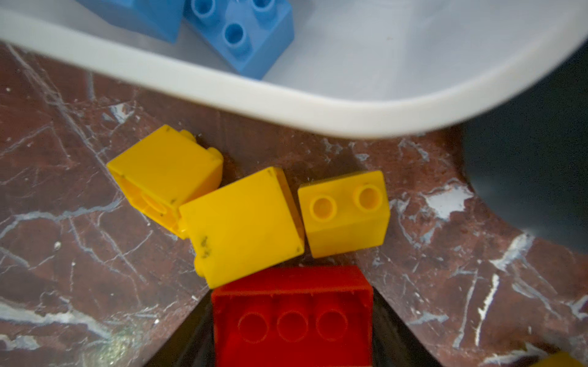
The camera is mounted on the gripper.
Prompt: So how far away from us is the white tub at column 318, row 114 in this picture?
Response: 39mm

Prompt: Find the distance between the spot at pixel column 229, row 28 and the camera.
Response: 78mm

